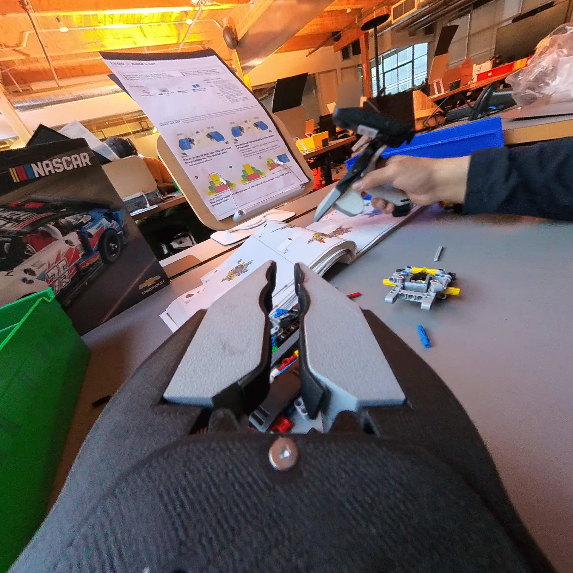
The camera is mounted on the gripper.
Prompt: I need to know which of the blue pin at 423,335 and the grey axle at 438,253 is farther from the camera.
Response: the grey axle

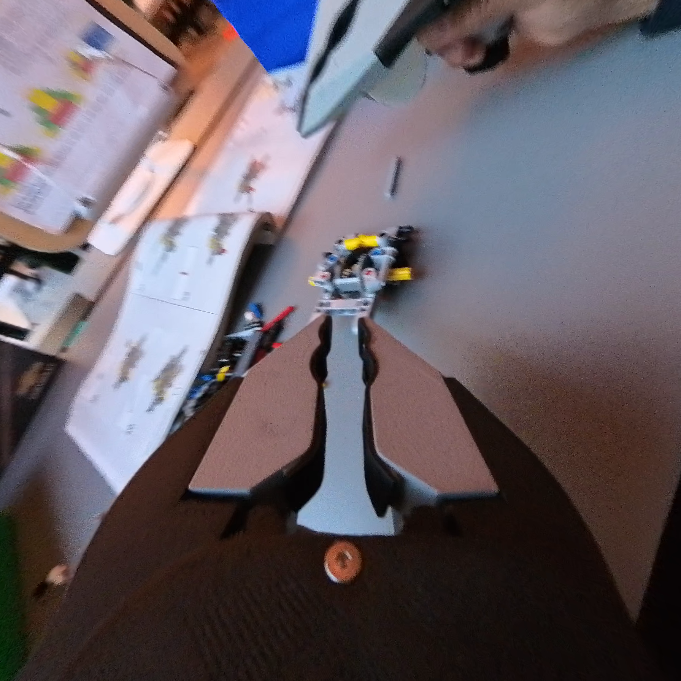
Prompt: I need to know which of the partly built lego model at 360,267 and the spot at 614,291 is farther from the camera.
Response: the partly built lego model at 360,267

